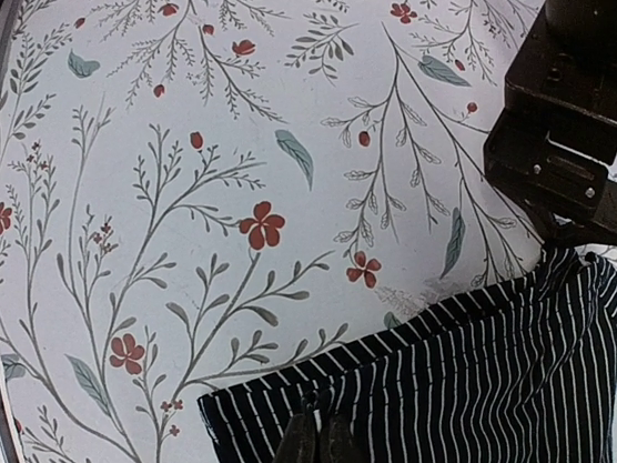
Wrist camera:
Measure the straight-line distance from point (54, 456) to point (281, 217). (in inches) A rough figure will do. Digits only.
6
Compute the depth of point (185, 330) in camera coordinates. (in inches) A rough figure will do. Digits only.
6
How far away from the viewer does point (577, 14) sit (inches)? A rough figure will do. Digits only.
3
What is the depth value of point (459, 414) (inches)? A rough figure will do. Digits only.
6
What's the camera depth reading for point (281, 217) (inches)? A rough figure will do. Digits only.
6
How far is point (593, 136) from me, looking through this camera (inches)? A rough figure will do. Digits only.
4
